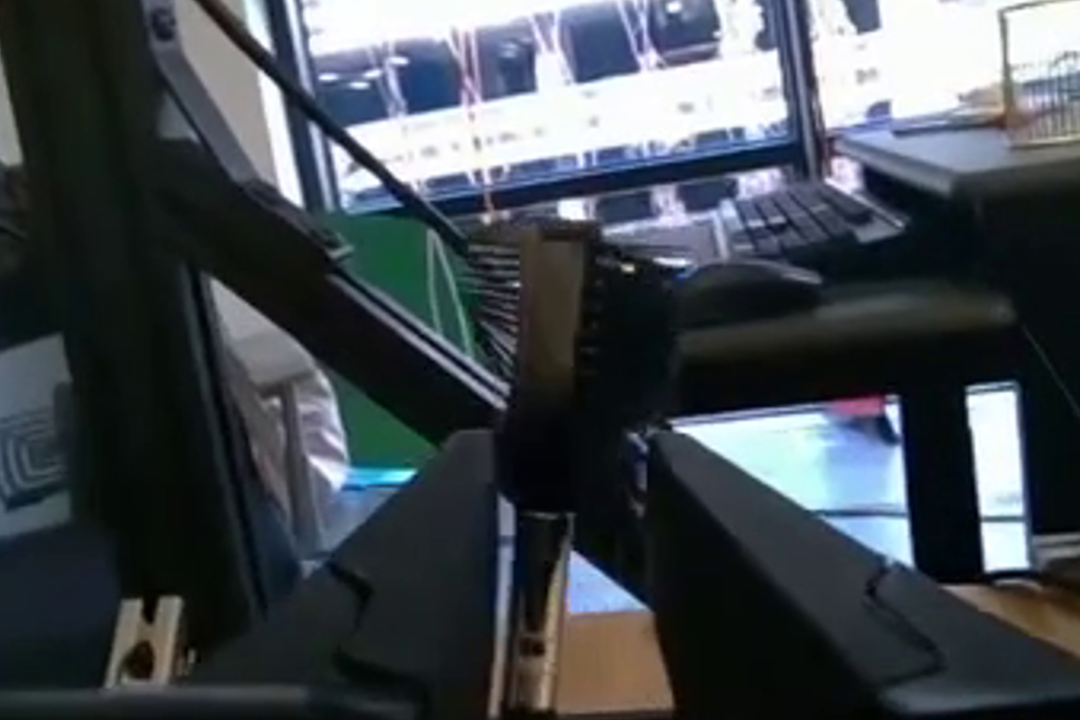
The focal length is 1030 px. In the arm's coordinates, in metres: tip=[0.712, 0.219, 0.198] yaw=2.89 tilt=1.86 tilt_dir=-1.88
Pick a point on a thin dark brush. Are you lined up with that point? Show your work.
Thin dark brush: at (546, 409)
Spot straight below the gripper: (590, 468)
Error right in the image ≈ -0.004 m
Error up in the image ≈ -0.005 m (as if seen from straight overhead; perspective puts the point's pixel above the landing spot)
Image right, in the arm's axes = (cos(yaw), sin(yaw)) = (cos(2.89), sin(2.89)) = (-0.969, 0.249)
Image up, in the arm's axes = (-sin(yaw), cos(yaw)) = (-0.249, -0.969)
Move = error right × image right + error up × image up = -0.004 × (-0.969, 0.249) + (-0.005) × (-0.249, -0.969) = (0.005, 0.004) m
New position = tip + move = (0.712, 0.219) + (0.005, 0.004) = (0.717, 0.223) m
Distance to move = √(0.005² + 0.004²) = 0.006 m
Lined up (within 0.02 m)? 0.006 < 0.02, so yes
